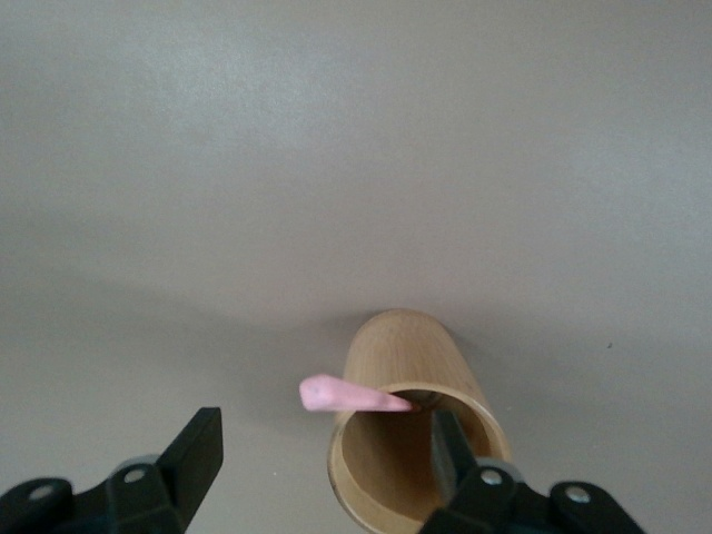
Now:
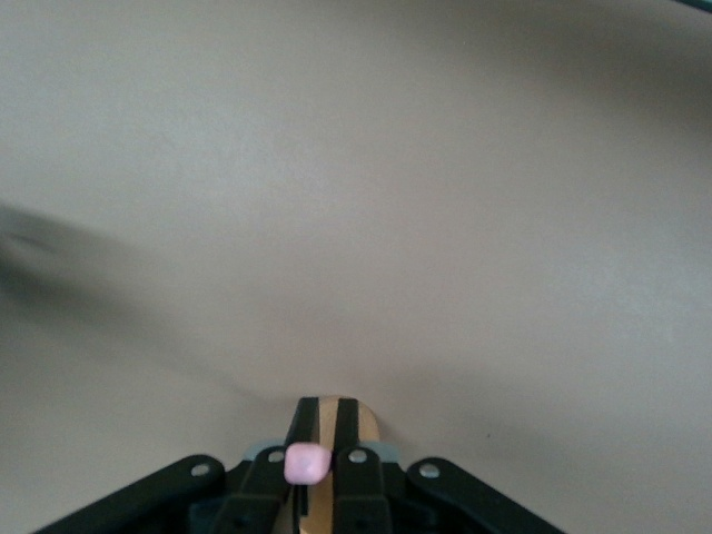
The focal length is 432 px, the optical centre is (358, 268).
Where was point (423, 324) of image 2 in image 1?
[510, 195]
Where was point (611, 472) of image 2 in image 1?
out of view
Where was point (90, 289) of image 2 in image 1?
[29, 195]
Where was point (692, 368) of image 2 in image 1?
out of view
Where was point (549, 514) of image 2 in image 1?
[696, 443]
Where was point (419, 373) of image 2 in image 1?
[508, 267]
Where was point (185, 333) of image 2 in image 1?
[170, 243]
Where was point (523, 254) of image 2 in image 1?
[658, 72]
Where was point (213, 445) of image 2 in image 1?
[230, 392]
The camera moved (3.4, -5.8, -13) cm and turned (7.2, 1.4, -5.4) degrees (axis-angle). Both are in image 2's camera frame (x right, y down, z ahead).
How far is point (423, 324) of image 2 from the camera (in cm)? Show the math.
Match in image 1: (510, 195)
Lens distortion: small
Corrected for the turn = (510, 195) rotated by (-7.2, -1.4, 5.4) degrees = (500, 264)
Shift in x = 500 - 423 = 77 px
Pixels from centre = 500 - 358 = 142 px
Depth = (focal length * move right - pixels from centre * move ahead) / shift = (432 * 3.4 - 142 * (-13)) / 77 = (1468.8 - (-1846)) / 77 = 3314.8 / 77 = 43.0 cm
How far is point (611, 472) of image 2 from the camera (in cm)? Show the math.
Match in image 1: out of view, so can't triangulate
Depth ~ 42.7 cm
